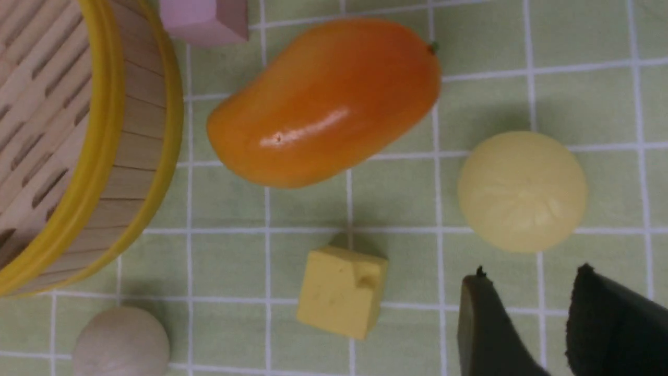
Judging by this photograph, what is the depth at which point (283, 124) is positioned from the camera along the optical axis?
0.23 m

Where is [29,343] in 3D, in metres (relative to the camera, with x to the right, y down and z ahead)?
(-0.223, 0.104, 0.336)

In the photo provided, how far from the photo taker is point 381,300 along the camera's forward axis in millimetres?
267

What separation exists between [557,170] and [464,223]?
5.7 centimetres

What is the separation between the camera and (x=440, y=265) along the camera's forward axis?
0.26 meters

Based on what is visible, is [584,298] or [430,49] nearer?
[584,298]

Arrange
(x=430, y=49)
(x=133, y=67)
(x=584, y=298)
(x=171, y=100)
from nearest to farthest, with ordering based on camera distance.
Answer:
(x=584, y=298), (x=430, y=49), (x=133, y=67), (x=171, y=100)

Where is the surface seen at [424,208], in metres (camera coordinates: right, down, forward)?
(0.045, 0.007, 0.266)

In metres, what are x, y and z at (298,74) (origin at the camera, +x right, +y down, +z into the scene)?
(-0.022, -0.059, 0.230)

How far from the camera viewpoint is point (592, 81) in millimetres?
244

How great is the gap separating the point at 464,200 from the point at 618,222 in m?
0.08

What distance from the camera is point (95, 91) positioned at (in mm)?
242

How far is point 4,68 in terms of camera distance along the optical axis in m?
0.31

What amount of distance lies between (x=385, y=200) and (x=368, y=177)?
1.7 cm

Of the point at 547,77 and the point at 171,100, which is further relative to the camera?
the point at 171,100

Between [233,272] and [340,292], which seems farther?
[233,272]

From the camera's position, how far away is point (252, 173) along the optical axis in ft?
0.82

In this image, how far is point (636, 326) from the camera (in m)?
0.09

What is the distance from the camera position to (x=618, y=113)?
240 millimetres

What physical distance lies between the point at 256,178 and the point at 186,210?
0.264 ft

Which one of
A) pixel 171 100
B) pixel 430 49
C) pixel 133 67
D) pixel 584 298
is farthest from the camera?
pixel 171 100

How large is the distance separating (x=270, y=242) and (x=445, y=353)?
0.12 metres

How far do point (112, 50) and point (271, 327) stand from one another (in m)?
0.18
